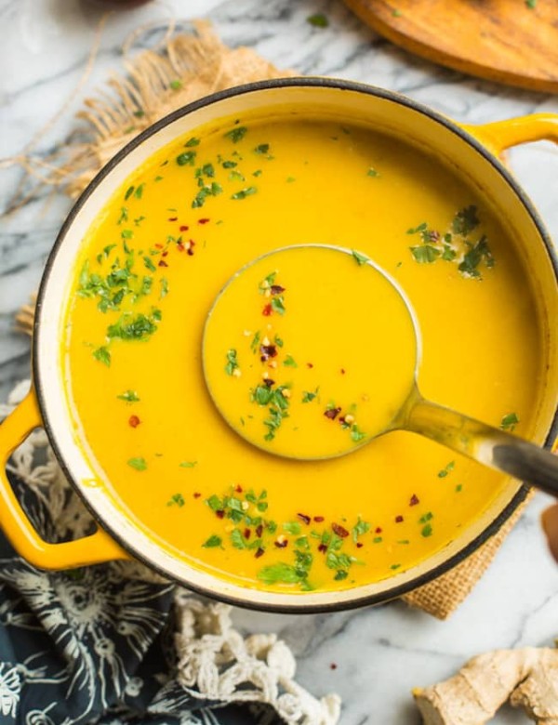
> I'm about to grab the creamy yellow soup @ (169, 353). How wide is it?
22.5 cm
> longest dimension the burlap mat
32.5 cm
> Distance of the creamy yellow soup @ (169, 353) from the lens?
69.7 cm
